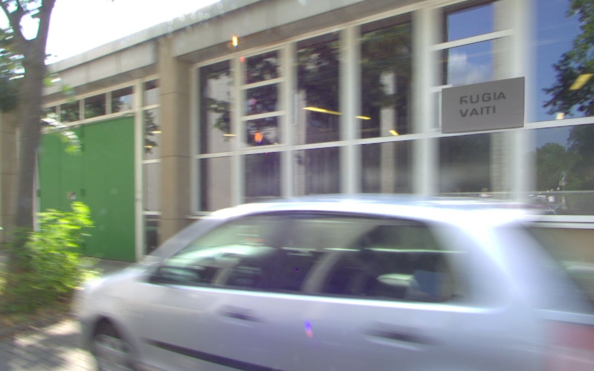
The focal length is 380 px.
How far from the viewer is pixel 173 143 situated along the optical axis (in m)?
7.76

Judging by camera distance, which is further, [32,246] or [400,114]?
[400,114]

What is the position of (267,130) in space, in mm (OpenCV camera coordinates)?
(-1927, -3364, 24888)

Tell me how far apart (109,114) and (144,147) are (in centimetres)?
161

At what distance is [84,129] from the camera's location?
10224mm

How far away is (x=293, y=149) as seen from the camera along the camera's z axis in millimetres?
6937

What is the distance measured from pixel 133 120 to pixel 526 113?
8.01 m

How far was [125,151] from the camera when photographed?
927cm

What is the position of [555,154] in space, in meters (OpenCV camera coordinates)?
(3.25, -0.37, 5.05)

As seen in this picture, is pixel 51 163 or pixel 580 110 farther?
pixel 580 110

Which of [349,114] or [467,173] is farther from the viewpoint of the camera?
[349,114]

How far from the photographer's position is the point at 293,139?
693 centimetres

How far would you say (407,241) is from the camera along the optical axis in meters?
1.87

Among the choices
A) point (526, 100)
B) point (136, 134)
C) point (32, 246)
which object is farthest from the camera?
point (136, 134)

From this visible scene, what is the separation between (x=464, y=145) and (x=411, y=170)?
2.67ft

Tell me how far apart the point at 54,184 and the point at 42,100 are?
6768 mm

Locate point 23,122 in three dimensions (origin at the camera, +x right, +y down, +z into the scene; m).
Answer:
(-3.73, -0.82, 5.11)

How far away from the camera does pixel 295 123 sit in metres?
6.98

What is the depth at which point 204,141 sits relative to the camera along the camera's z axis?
837 centimetres

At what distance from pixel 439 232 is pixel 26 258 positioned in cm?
514

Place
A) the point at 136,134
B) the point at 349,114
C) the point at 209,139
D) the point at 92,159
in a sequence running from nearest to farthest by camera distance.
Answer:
the point at 349,114 < the point at 209,139 < the point at 136,134 < the point at 92,159

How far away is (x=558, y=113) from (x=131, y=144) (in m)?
18.7

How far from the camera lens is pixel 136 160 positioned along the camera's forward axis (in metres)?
9.06
